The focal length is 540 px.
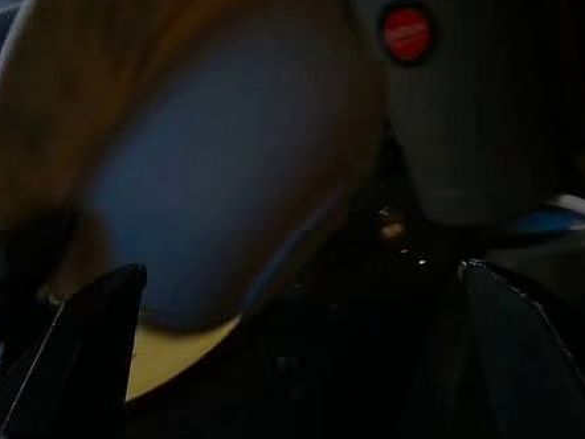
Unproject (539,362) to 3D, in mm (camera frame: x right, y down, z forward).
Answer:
(37, 22, 83)

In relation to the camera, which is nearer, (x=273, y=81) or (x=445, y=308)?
(x=273, y=81)

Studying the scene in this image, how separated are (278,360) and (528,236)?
0.714 ft

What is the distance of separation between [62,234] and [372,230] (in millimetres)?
344

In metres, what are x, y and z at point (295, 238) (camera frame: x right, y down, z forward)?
(0.001, 0.008, 0.226)

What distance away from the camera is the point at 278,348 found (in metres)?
0.354

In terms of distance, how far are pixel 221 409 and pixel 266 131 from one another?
0.191 meters

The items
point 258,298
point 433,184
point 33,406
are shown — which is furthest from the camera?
point 433,184

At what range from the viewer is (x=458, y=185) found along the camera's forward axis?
0.403 meters

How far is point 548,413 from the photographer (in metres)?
0.080

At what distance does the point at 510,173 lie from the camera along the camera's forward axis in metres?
0.392

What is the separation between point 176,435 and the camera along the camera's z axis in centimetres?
30.7

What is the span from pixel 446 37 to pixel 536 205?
0.145 metres

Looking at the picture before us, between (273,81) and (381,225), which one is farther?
(381,225)

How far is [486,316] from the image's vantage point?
4.02 inches

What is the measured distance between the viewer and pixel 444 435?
0.945 feet

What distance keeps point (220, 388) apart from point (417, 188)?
0.224 m

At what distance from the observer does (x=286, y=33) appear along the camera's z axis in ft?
0.618

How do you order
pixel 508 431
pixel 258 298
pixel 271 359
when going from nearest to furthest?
pixel 508 431, pixel 258 298, pixel 271 359

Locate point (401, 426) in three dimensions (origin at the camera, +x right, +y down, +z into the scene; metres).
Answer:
(0.054, 0.102, 0.270)

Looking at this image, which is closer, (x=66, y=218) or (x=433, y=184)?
(x=66, y=218)

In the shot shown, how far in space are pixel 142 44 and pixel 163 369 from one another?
26.0 cm

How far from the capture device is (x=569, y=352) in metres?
0.077
